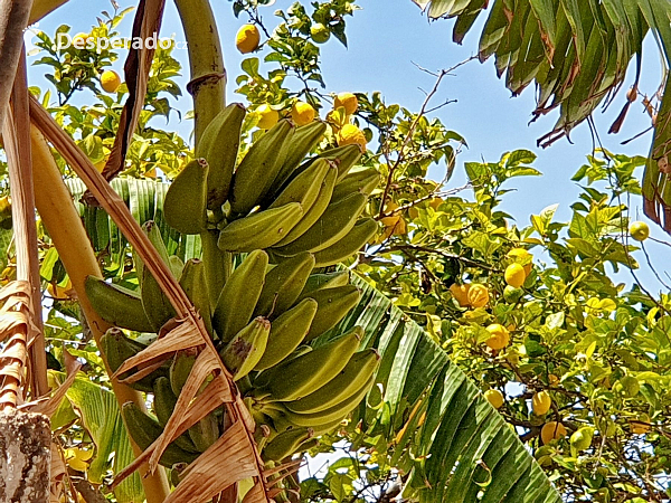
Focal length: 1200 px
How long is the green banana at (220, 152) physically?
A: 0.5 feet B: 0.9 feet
A: 0.5 feet
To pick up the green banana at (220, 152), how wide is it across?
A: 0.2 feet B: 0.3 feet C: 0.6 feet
A: 0.2 feet
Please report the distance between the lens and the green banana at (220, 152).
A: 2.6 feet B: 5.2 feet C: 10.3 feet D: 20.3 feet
B: 5.2 feet
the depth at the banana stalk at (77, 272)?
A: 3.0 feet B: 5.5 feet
B: 5.5 feet
